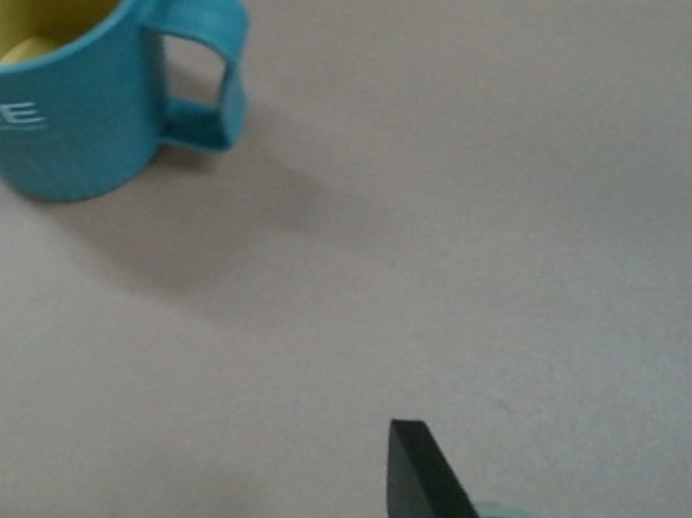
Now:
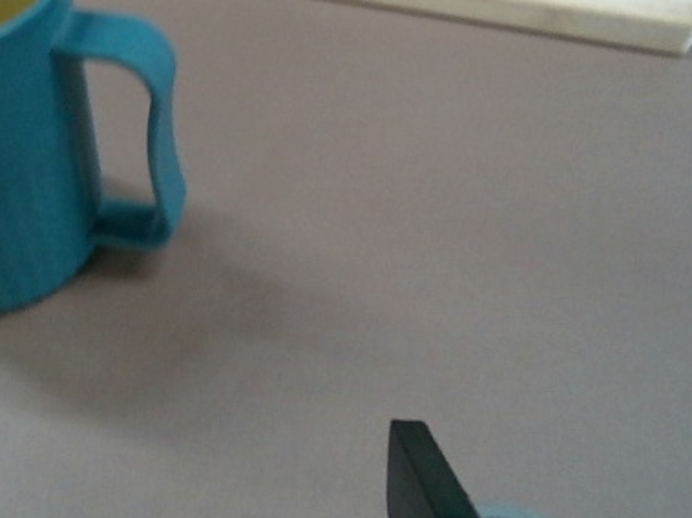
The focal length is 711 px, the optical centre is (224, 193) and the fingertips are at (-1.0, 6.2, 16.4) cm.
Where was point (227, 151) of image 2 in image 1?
[283, 40]
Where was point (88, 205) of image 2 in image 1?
[159, 115]
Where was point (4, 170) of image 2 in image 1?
[96, 117]
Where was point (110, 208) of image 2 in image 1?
[178, 110]
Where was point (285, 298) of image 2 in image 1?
[328, 198]
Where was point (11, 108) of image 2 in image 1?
[105, 79]
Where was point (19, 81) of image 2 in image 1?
[112, 58]
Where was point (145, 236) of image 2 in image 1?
[207, 141]
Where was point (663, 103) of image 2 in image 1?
out of view
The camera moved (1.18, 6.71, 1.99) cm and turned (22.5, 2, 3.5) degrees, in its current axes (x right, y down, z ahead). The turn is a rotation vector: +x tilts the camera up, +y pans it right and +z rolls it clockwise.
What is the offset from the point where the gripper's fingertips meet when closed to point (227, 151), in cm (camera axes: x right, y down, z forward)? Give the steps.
Same point in image 1: (283, 40)
Lens distortion: small
With the camera's turn undone = (283, 40) rotated by (-22.5, -2, -3.5) degrees = (257, 320)
Shift in y = 320 - 151 = 169 px
Pixels from centre = 320 - 193 = 127 px
Depth = (focal length * move down - pixels from centre * move ahead) / shift = (711 * 6.71 - 127 * 1.99) / 169 = (4770.81 - 252.73) / 169 = 4518.08 / 169 = 26.7 cm
Right of the camera = (x - centre x) * depth / focal length = (227 - 224) * 26.7 / 711 = 0.1 cm
Down from the camera = (y - centre y) * depth / focal length = (151 - 193) * 26.7 / 711 = -1.6 cm
Offset = (right, down, depth) - fingertips = (0.1, -1.6, 26.7) - (-1.0, 6.2, 16.4) = (1.1, -7.8, 10.3) cm
Would the fingertips close on that exact spot? no
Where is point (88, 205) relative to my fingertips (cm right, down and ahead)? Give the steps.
Same point in image 1: (159, 115)
Lens distortion: small
With the camera's turn undone = (159, 115) rotated by (-22.5, -2, -3.5) degrees = (135, 405)
Shift in y = 405 - 205 = 200 px
Pixels from centre = 405 - 193 = 212 px
Depth = (focal length * move down - pixels from centre * move ahead) / shift = (711 * 6.71 - 212 * 1.99) / 200 = (4770.81 - 421.88) / 200 = 4348.93 / 200 = 21.7 cm
Right of the camera = (x - centre x) * depth / focal length = (88 - 224) * 21.7 / 711 = -4.2 cm
Down from the camera = (y - centre y) * depth / focal length = (205 - 193) * 21.7 / 711 = 0.4 cm
Offset = (right, down, depth) - fingertips = (-4.2, 0.4, 21.7) - (-1.0, 6.2, 16.4) = (-3.2, -5.8, 5.3) cm
Would the fingertips close on that exact spot? no
